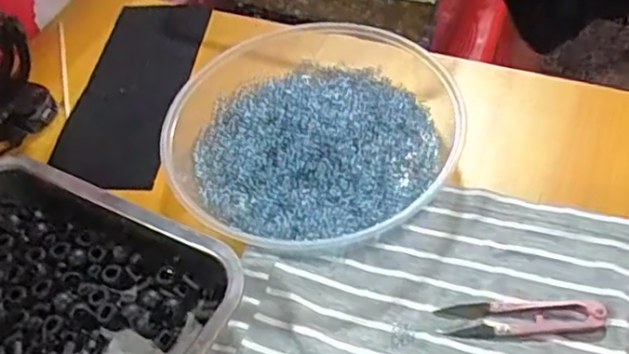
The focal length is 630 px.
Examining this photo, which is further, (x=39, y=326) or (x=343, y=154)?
(x=343, y=154)

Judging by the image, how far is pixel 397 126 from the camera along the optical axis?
502mm

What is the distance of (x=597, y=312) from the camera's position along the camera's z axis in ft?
1.314

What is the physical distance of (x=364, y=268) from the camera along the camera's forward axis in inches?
17.45

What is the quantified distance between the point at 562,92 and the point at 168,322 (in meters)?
0.365

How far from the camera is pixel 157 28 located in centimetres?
64.6

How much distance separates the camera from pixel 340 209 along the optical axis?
18.17 inches

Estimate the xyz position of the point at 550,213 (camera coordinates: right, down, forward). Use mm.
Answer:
(169, 26, 454)

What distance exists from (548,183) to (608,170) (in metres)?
0.048

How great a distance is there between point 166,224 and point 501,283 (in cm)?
23.3

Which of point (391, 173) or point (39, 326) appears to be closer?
point (39, 326)

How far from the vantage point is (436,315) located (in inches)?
16.42

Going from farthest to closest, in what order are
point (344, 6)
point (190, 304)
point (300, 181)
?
1. point (344, 6)
2. point (300, 181)
3. point (190, 304)

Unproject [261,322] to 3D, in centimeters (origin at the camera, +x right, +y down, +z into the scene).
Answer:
(-3.5, 9.8, 42.6)

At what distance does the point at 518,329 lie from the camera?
15.91 inches

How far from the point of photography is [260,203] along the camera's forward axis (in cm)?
46.9

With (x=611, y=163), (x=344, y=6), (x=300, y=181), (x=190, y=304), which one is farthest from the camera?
(x=344, y=6)

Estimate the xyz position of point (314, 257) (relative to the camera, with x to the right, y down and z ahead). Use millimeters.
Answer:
(0, 57, 452)

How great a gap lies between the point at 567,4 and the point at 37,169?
83.4 centimetres

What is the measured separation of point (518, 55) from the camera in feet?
3.219

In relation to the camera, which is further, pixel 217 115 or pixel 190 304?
pixel 217 115

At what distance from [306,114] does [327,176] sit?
0.061 meters

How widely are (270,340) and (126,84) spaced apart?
301 millimetres
